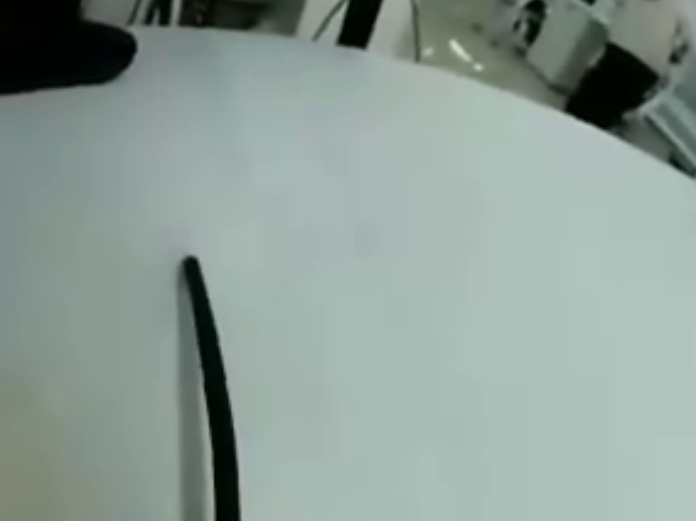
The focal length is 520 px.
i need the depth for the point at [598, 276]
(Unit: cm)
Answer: 29.7 cm
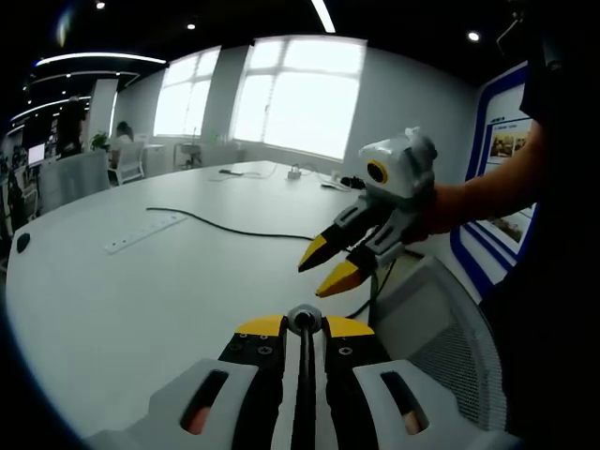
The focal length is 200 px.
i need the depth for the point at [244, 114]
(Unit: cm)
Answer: 267.0 cm
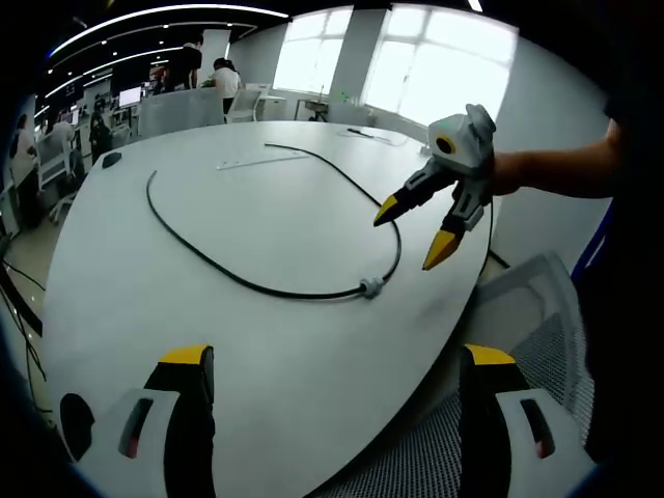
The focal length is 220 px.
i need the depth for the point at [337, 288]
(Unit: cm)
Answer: 28.0 cm
